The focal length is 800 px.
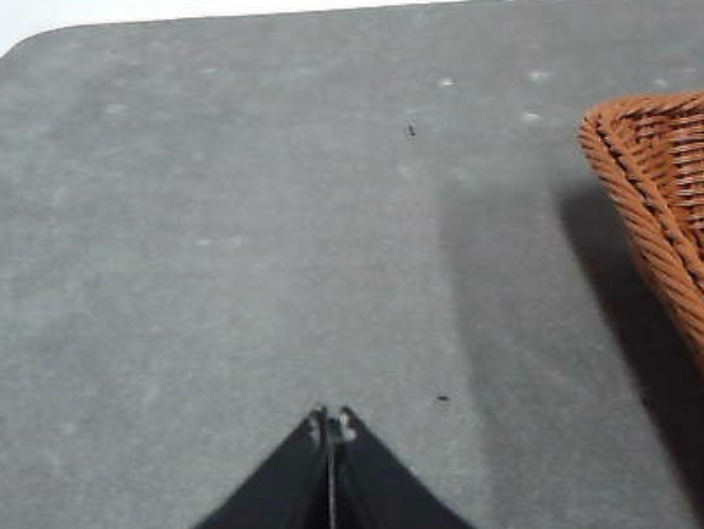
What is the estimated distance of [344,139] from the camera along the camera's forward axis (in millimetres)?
493

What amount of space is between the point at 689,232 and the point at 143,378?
0.25 meters

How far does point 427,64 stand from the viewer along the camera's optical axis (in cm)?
59.8

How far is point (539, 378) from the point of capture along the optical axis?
0.30m

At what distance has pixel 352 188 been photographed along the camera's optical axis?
0.44 metres

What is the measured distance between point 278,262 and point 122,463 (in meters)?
0.13

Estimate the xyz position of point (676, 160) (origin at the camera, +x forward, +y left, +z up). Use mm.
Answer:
(369, -148, 47)

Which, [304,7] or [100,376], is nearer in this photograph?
[100,376]

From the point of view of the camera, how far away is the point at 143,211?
0.43 metres

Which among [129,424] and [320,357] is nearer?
[129,424]

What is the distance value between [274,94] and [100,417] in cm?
32.3

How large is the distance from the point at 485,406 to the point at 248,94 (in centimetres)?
34.7

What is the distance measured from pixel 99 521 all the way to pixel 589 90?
0.42 m

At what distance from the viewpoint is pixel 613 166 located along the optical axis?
12.36 inches

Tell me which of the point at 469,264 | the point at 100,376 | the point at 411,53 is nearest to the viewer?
the point at 100,376

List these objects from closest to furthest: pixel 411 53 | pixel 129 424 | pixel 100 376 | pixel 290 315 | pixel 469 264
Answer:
pixel 129 424
pixel 100 376
pixel 290 315
pixel 469 264
pixel 411 53

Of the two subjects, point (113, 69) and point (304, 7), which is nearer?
point (113, 69)

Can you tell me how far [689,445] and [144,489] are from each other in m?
0.18

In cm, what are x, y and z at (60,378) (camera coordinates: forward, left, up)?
(31.8, 11.7, -4.6)

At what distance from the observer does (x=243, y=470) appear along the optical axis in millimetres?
274

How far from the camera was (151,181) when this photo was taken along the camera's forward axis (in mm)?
459

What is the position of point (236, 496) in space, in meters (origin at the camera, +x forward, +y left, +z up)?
(0.097, 0.014, -0.029)

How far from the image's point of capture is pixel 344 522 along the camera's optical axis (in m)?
0.11
